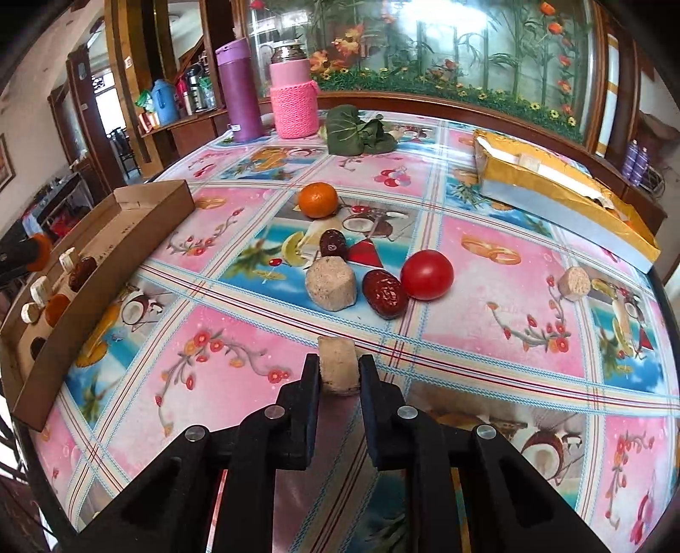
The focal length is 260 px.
Q: I'd like the distance from the camera to the shallow cardboard tray at (123,215). Use m.
A: Maybe 0.280m.
Q: What does the red date at (386,296) measure lengthwise (m)?
A: I'd guess 0.031m.
Q: What's the red date at (386,296)'s width (m)?
A: I'd estimate 0.021m.
